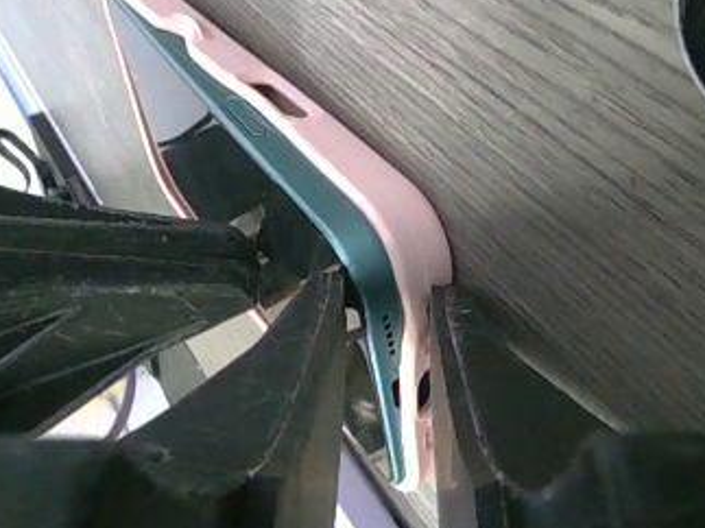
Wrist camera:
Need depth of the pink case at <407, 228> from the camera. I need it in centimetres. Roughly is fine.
14

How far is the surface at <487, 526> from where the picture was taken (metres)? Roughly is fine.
0.05

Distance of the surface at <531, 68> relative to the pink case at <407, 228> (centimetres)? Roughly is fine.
4

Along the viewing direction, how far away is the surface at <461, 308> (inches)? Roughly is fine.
5

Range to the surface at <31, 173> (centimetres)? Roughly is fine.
55

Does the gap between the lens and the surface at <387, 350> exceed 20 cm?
no

